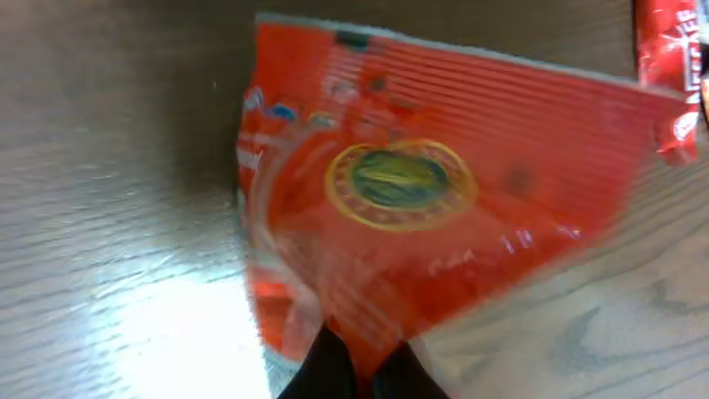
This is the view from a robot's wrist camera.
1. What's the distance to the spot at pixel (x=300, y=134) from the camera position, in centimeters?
The camera is 13.4 cm from the spot at pixel (x=300, y=134).
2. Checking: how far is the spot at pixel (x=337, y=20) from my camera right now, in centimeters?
Roughly 13.5 cm.
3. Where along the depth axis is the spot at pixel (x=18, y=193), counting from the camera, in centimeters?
11.0 cm.
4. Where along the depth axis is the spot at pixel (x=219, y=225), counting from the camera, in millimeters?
It's about 131 mm away.
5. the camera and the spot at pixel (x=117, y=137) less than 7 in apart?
yes
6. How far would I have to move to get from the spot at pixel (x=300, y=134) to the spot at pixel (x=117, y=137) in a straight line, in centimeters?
Approximately 6.0 cm.
